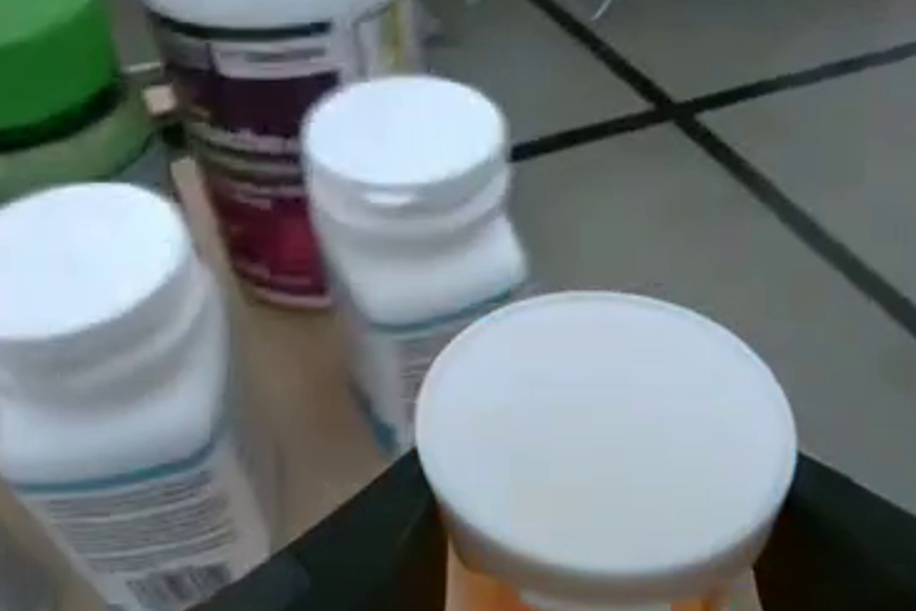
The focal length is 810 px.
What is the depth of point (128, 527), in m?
0.14
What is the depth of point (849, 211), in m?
1.76
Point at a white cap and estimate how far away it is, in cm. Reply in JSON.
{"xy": [601, 409], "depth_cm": 9.6}
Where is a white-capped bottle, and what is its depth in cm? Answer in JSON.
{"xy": [73, 294], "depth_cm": 12.1}
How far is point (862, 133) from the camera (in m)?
1.97
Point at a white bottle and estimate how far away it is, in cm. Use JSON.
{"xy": [406, 169], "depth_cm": 14.2}
